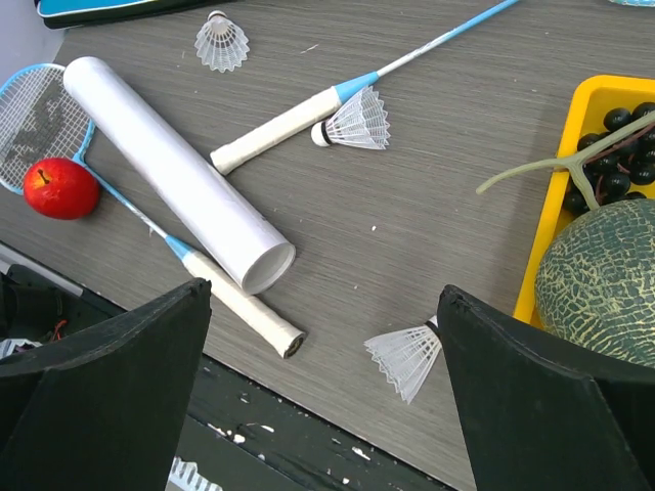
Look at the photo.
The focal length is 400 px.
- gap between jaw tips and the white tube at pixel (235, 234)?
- My estimate: 9.9 inches.
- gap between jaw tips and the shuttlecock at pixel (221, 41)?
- My estimate: 17.6 inches.
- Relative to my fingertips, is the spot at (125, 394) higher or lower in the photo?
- In the photo, the spot at (125, 394) appears lower than the fingertips.
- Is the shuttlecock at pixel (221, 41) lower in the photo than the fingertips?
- No.
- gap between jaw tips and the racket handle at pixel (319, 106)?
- My estimate: 12.8 inches.
